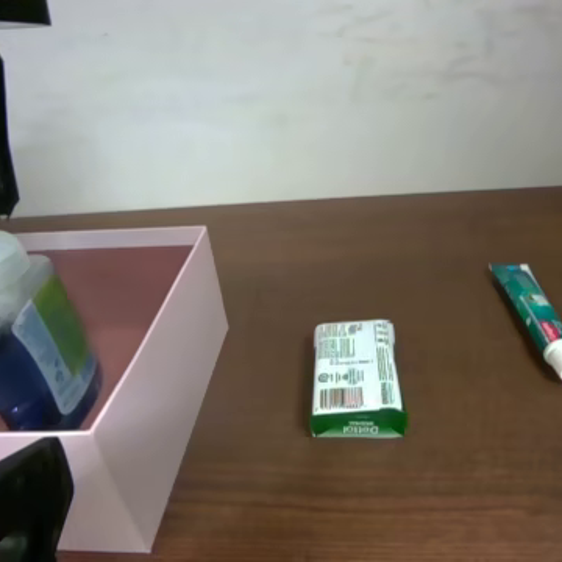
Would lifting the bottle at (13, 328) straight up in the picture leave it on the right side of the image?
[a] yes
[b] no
b

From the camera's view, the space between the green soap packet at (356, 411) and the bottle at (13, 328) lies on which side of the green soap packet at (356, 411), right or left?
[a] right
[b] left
b

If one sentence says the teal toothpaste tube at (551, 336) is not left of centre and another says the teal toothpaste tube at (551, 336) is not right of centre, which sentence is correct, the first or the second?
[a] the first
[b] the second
a

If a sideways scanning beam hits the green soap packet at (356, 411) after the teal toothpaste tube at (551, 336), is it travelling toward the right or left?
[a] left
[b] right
a

